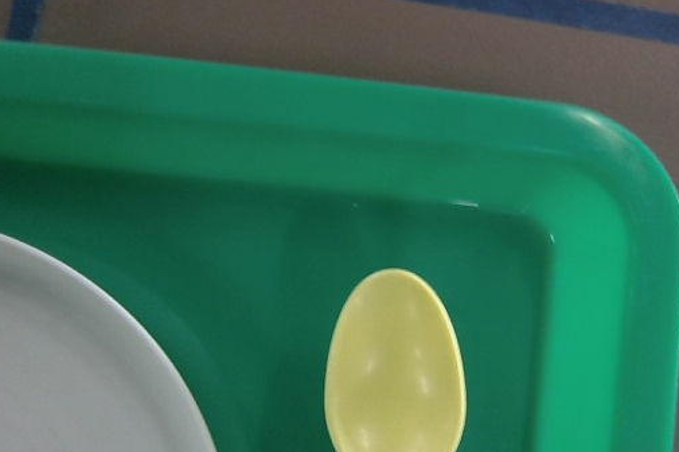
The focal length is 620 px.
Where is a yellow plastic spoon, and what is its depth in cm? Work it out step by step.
Location: (394, 402)
Edges: (327, 429), (464, 429)
Apparent span = 464 - 327 = 137 px
Physical span ~ 3.5 cm
Distance = focal length * physical span / apparent span = 620 * 3.5 / 137 = 15.8 cm
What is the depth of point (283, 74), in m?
0.155
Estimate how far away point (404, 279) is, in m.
0.167
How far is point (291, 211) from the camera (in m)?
0.186
